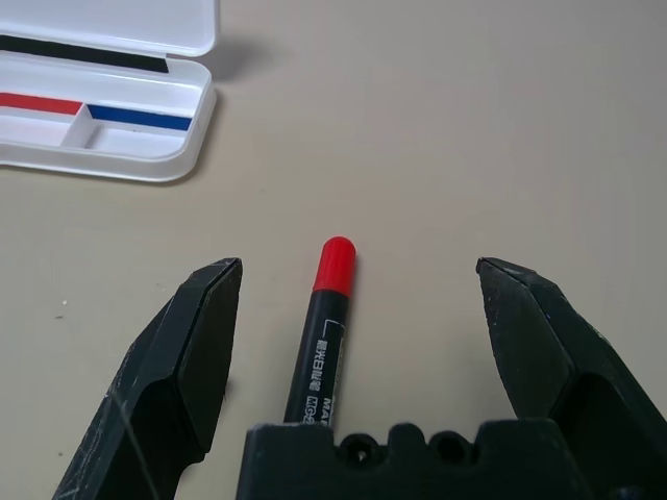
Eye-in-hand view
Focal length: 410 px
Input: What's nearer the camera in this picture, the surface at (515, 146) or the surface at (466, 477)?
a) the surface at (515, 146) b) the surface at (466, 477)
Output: b) the surface at (466, 477)
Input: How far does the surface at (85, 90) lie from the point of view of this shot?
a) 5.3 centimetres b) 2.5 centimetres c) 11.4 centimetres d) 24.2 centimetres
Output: d) 24.2 centimetres
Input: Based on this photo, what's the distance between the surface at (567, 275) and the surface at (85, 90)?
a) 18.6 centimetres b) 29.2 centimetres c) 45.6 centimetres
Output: b) 29.2 centimetres
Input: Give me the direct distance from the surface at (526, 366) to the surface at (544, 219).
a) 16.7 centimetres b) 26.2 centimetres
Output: a) 16.7 centimetres
